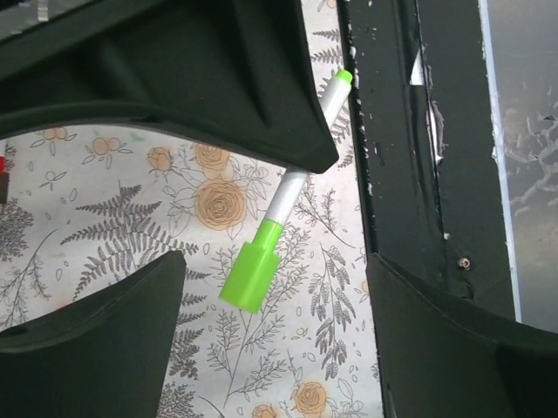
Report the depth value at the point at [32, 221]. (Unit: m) ~0.27 meters
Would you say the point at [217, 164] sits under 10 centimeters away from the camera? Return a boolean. false
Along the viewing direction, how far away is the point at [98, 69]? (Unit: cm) ~8 centimeters
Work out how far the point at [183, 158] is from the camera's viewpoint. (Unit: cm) ~29 centimeters
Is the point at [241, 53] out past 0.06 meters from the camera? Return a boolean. true
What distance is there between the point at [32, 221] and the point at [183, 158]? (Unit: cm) ~12 centimeters
